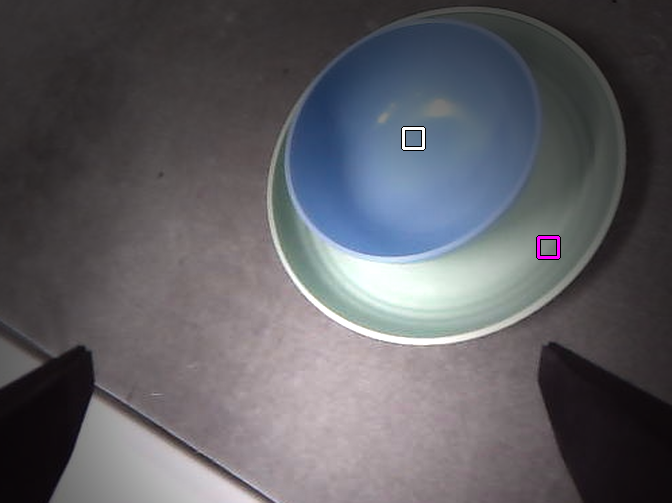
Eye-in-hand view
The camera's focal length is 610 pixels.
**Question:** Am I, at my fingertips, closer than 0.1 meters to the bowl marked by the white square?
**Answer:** no

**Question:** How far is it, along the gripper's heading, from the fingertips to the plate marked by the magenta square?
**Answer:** 0.184 meters

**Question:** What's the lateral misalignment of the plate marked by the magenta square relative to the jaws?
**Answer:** 0.120 meters right

